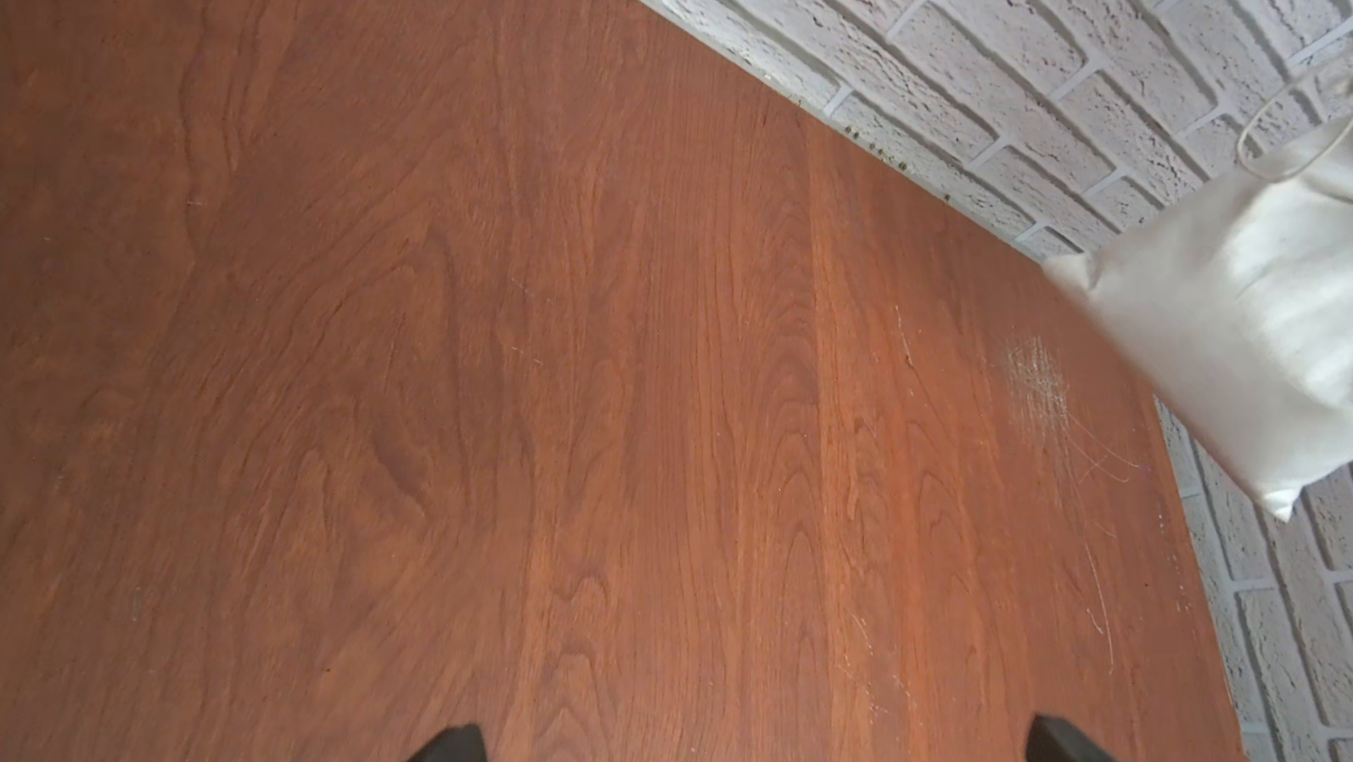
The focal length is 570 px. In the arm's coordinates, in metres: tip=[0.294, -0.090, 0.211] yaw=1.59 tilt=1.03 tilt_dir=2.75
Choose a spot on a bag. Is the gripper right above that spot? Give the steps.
Bag: pixel (1333, 307)
Where the gripper would land: (504, 717)
Gap right in the picture ≈ 0.295 m
Gap up in the picture ≈ 0.166 m
Picture right, in the arm's axes = (cos(yaw), sin(yaw)) = (cos(1.59), sin(1.59)) = (-0.019, 1.000)
Picture up, in the arm's axes = (-sin(yaw), cos(yaw)) = (-1.000, -0.019)
Move = gap right × picture right + gap up × picture up = 0.295 × (-0.019, 1.000) + 0.166 × (-1.000, -0.019) = (-0.172, 0.292) m
Target = tip + move = (0.294, -0.090) + (-0.172, 0.292) = (0.122, 0.202) m
Length of the move = √((-0.172)² + 0.292²) = 0.339 m
Lined up (within 0.02 m)? 0.339 ≥ 0.02, so no
